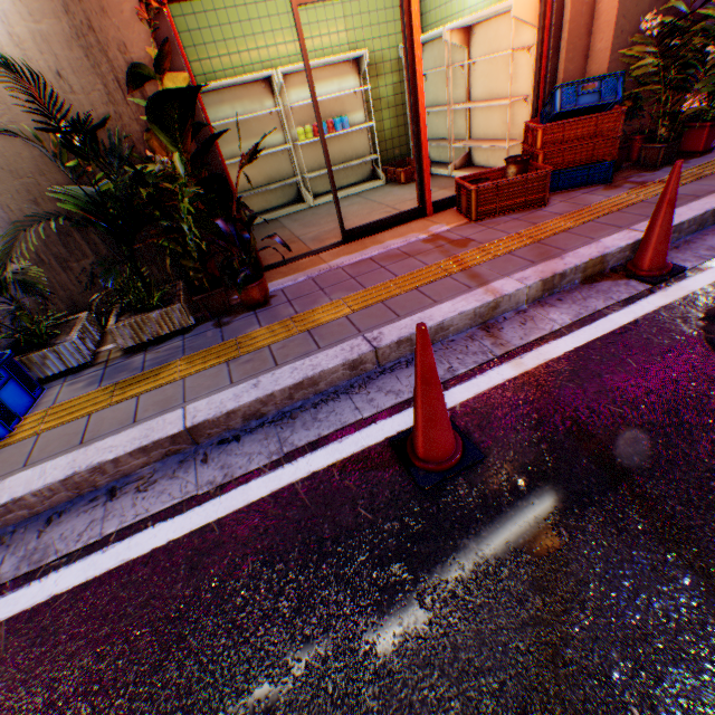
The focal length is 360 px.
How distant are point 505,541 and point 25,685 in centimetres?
215

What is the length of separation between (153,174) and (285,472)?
2617 millimetres

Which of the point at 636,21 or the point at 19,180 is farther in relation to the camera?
the point at 636,21

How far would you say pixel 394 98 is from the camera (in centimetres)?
664

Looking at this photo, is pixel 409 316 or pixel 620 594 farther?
pixel 409 316

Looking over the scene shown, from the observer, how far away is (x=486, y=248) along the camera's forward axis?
3.59m

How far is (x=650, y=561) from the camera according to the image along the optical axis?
4.71 ft

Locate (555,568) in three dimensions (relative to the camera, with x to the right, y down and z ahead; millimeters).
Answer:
(821, 872, 1479)

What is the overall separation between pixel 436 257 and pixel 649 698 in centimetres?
331

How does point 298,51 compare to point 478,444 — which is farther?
point 298,51

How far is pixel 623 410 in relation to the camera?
6.63 ft

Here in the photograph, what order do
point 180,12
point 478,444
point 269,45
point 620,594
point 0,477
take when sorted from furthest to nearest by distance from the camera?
point 269,45, point 180,12, point 0,477, point 478,444, point 620,594

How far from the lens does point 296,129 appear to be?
618cm

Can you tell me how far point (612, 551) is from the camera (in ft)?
4.88

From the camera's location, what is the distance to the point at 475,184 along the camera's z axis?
14.5ft

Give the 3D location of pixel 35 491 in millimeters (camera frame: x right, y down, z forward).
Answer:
(-1923, 796, 2133)

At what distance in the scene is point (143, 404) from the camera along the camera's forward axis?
2605 millimetres

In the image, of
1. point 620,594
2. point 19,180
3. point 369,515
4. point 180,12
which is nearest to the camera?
point 620,594

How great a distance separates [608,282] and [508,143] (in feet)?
10.6

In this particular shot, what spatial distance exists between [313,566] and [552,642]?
0.99 meters

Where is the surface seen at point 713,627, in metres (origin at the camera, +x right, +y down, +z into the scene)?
(1.24, 0.94, 1.25)

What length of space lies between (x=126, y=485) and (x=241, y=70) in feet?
20.6

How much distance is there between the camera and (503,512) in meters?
1.70
